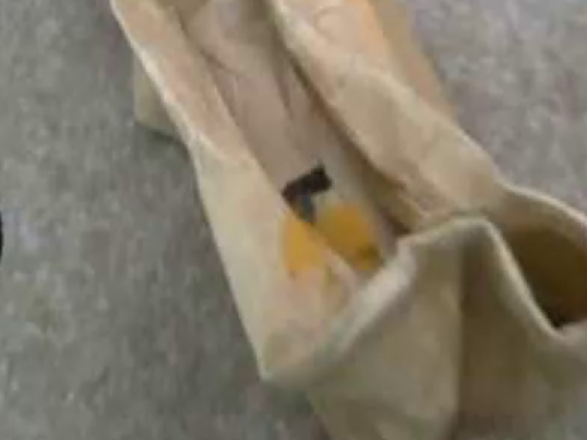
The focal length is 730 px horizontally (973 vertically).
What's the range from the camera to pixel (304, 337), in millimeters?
Close to 145 mm.
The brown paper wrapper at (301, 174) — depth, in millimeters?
Maybe 225 mm.
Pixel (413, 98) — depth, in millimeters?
I'd estimate 178 mm.
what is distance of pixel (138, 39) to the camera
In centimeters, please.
16.9 cm or so.
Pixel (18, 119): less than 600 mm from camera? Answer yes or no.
Yes
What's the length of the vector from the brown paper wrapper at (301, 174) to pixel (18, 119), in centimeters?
The distance is about 9.8 cm.
